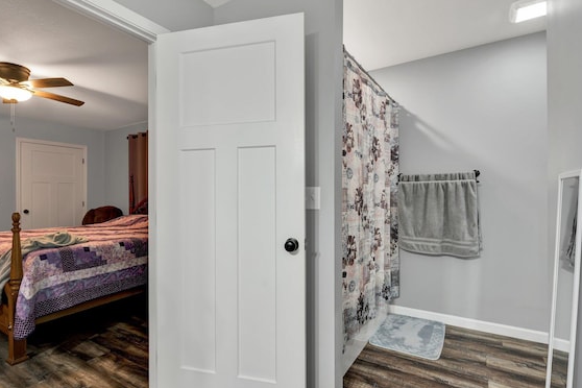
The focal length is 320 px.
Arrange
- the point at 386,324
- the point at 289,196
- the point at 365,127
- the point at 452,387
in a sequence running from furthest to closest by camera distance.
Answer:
the point at 386,324, the point at 365,127, the point at 452,387, the point at 289,196

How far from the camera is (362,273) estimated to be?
225 centimetres

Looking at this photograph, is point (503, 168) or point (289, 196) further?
point (503, 168)

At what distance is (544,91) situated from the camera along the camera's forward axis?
248 centimetres

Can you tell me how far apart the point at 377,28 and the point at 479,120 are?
3.78ft

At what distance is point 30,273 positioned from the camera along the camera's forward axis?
2.16 metres

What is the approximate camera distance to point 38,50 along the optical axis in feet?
8.37

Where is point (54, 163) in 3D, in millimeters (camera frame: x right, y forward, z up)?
(-3807, 4935, 495)

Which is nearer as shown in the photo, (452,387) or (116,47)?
(452,387)

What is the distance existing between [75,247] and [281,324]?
6.68 ft

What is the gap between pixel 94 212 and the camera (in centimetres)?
516

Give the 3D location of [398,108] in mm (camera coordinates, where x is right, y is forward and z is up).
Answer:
(1007, 3024, 797)

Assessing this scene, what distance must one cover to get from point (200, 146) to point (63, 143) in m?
4.77

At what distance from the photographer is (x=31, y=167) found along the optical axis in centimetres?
465

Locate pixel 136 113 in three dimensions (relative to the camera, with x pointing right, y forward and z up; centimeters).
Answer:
(-225, 451, 117)

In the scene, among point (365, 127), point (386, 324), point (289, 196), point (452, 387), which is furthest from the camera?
point (386, 324)

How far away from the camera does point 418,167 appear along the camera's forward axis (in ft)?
9.74

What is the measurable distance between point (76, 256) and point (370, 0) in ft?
9.49

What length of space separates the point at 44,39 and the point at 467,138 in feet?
11.5

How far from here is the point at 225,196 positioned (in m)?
1.56

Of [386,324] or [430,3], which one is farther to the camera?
[386,324]

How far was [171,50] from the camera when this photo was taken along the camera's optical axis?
5.35ft

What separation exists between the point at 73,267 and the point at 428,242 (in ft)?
9.85
